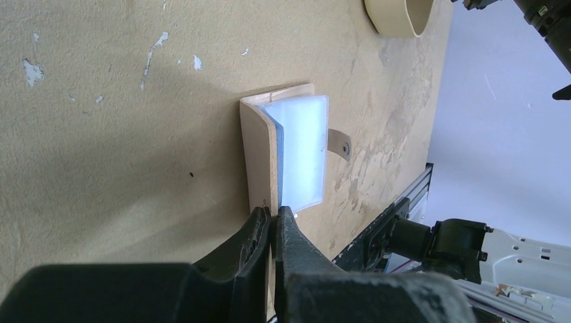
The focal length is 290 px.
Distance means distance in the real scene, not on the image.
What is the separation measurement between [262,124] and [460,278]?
415 mm

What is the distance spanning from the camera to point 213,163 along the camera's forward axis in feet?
0.591

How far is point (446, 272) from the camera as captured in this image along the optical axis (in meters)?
0.420

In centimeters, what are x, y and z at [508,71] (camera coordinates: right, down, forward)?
(43.7, -18.6, 57.3)

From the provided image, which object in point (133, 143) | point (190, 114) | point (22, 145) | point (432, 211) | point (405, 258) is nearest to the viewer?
point (22, 145)

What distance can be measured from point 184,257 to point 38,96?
113mm

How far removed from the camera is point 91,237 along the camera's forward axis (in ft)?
0.434

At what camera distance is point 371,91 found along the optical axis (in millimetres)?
348

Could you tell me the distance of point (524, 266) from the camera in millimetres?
363

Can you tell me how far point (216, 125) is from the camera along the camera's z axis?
0.175 m

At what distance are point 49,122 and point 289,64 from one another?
0.501 ft

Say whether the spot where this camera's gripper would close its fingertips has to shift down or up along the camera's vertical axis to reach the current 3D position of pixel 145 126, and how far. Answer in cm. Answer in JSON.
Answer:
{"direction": "up", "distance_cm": 4.3}

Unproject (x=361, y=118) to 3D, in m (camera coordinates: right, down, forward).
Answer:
(0.084, -0.054, 0.341)

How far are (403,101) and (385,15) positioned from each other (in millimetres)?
196

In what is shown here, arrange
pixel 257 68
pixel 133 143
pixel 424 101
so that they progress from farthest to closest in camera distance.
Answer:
pixel 424 101 > pixel 257 68 > pixel 133 143

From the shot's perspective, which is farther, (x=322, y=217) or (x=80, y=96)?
(x=322, y=217)

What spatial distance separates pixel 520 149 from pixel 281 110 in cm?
62.2

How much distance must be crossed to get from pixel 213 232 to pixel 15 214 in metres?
0.102

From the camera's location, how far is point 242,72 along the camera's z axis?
182mm

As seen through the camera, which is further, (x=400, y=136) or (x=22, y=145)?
(x=400, y=136)

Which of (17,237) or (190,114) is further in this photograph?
(190,114)

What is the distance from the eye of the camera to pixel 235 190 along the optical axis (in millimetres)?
200

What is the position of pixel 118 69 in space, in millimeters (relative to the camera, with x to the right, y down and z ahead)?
(-75, -42, 126)

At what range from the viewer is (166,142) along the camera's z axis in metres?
0.152

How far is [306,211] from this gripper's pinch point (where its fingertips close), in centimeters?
14.2

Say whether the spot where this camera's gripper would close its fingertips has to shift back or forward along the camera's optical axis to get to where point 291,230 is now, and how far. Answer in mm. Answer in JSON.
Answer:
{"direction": "back", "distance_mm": 43}

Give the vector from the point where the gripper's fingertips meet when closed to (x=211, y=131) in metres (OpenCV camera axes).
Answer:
(-0.039, -0.045, 0.026)
